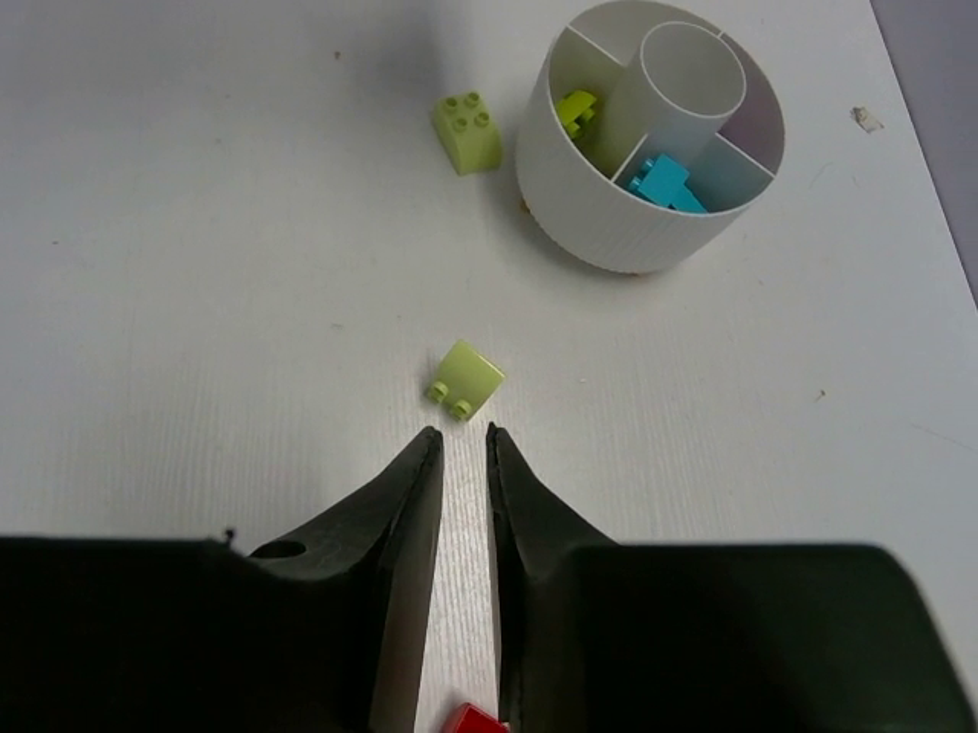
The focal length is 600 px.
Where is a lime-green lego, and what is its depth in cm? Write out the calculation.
Location: (466, 129)
Edges: (456, 96), (480, 170)
Apparent size = sqrt((480 - 456)^2 + (170 - 96)^2) = 78 px
True size: about 4.9 cm
Depth = focal length * true size / apparent size = 600 * 4.9 / 78 = 37.7 cm
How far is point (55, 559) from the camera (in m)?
0.033
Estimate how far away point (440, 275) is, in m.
0.376
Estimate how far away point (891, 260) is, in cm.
46.7
